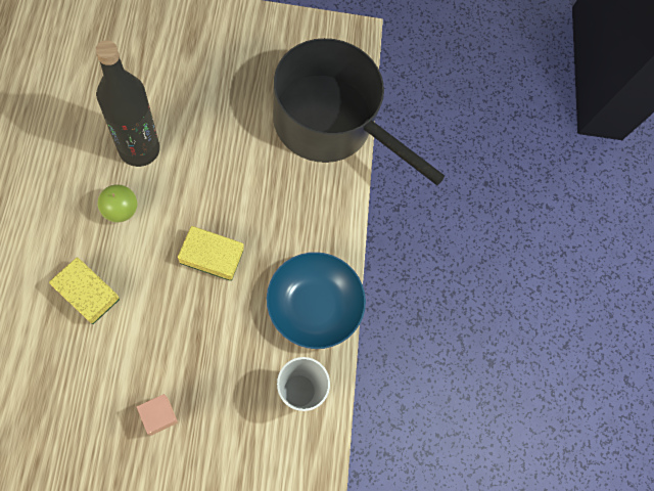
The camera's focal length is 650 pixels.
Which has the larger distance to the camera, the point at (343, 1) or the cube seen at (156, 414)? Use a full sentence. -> Out of the point at (343, 1) and the cube seen at (156, 414), the one further from the camera is the point at (343, 1).
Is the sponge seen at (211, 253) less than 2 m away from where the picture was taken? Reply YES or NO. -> YES
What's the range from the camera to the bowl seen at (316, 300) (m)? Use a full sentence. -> The bowl seen at (316, 300) has a depth from the camera of 1.15 m.
